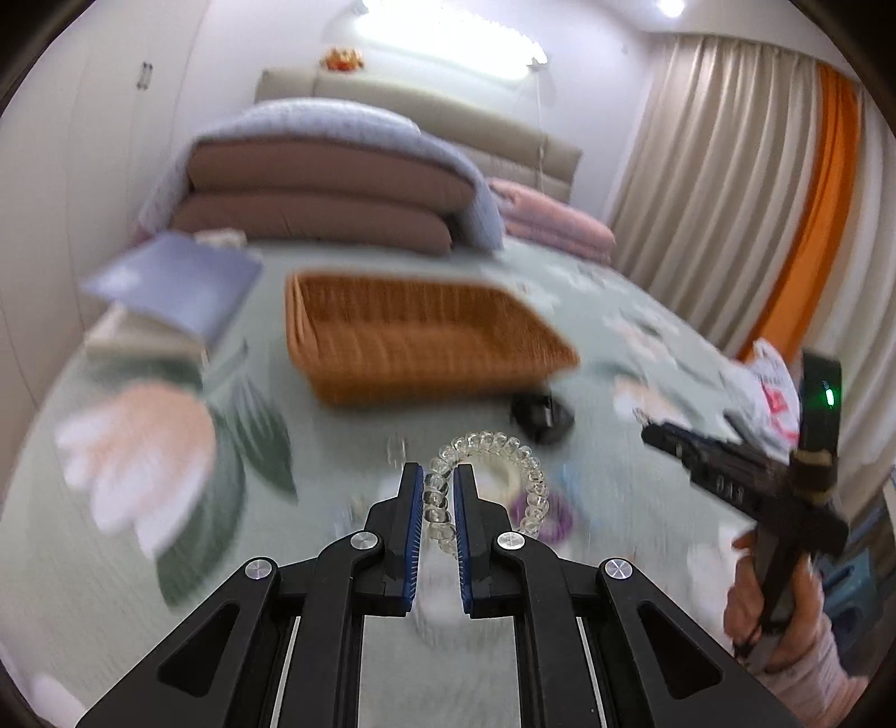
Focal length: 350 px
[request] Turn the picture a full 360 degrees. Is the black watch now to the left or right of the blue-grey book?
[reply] Right
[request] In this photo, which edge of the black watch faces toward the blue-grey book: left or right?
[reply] Left
